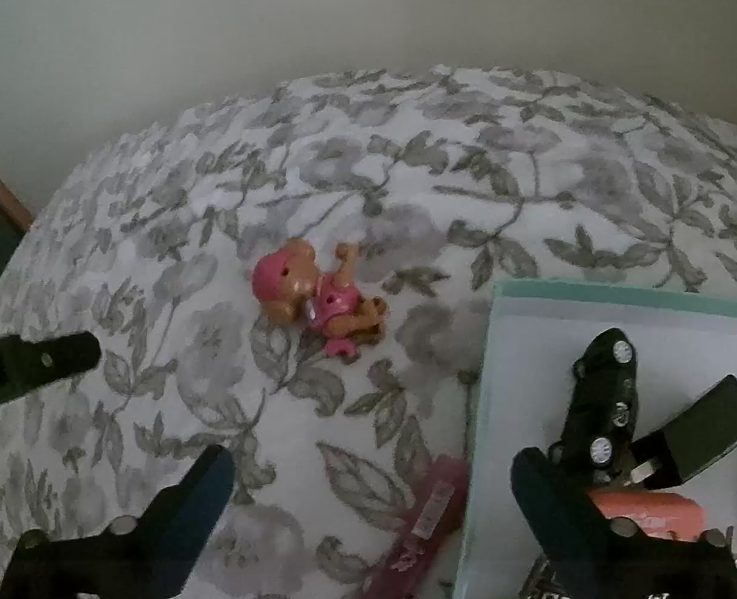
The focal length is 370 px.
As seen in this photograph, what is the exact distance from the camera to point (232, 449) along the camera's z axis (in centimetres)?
18.4

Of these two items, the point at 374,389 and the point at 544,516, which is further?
the point at 374,389

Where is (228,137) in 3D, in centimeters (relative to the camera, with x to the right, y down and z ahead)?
(-16.1, -19.2, 38.3)

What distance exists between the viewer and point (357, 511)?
153 millimetres

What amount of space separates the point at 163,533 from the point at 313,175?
0.272m

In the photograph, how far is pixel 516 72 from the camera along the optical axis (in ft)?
1.081

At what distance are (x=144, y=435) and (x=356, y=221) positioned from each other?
201 millimetres

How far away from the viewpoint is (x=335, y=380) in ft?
0.631

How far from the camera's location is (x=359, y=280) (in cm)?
22.3

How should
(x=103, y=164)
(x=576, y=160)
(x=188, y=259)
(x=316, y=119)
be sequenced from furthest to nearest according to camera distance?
(x=103, y=164) > (x=316, y=119) > (x=188, y=259) > (x=576, y=160)

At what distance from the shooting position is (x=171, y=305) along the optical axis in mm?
256

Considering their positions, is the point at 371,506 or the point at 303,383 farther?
the point at 303,383

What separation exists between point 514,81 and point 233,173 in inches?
11.72

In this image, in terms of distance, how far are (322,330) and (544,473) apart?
0.133 m

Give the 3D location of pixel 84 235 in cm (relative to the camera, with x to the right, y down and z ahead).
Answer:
(-37.4, -9.8, 38.3)

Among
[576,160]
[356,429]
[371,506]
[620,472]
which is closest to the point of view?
[620,472]

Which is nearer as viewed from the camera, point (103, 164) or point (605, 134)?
point (605, 134)

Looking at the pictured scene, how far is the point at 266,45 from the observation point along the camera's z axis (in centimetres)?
41.8

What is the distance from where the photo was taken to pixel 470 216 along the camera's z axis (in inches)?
8.73

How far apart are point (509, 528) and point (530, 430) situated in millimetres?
46

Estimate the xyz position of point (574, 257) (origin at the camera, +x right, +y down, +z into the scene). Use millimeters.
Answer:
(122, -28, 197)

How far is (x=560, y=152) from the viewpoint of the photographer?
24.5 centimetres

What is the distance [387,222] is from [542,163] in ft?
0.415
